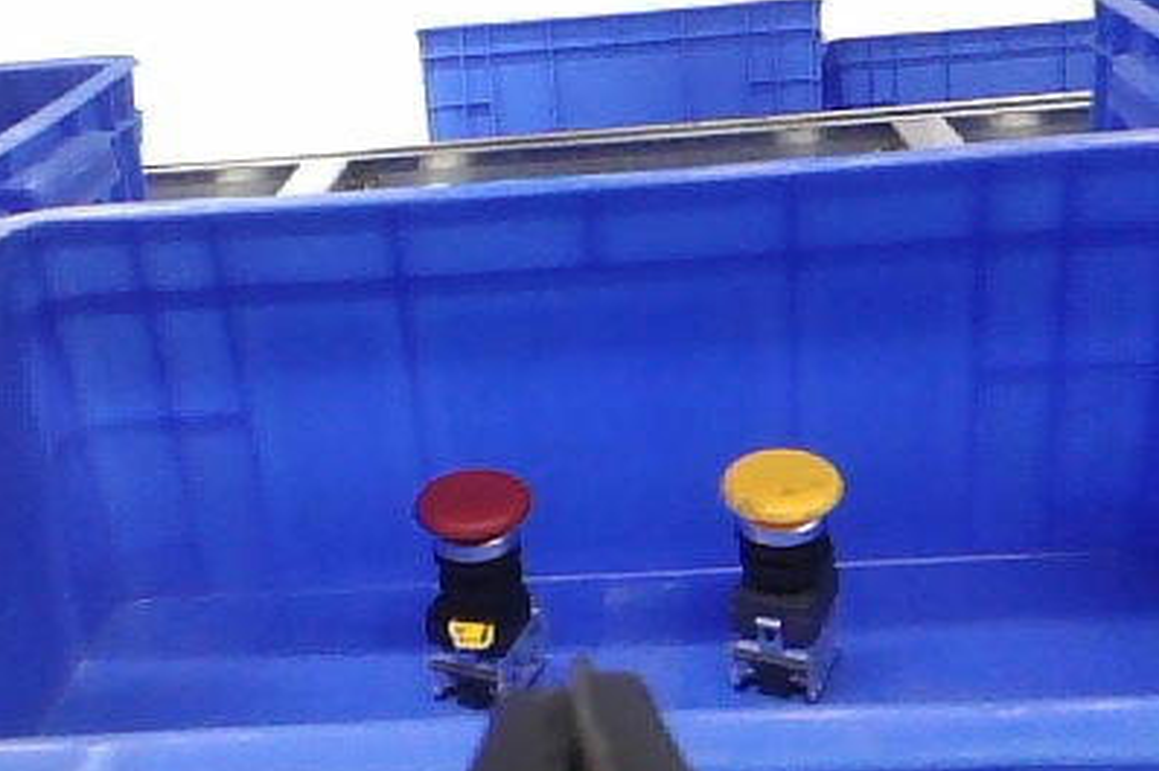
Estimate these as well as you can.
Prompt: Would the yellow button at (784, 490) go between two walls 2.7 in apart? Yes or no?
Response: yes

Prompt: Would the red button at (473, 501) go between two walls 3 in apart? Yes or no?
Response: yes

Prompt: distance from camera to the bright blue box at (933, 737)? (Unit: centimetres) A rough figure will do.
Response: roughly 21 cm

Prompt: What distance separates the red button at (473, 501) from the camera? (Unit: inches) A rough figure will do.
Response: roughly 19 in

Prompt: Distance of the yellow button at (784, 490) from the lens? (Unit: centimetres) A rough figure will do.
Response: roughly 46 cm

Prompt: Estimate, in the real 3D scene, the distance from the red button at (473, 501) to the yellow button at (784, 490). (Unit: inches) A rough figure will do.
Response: roughly 4 in

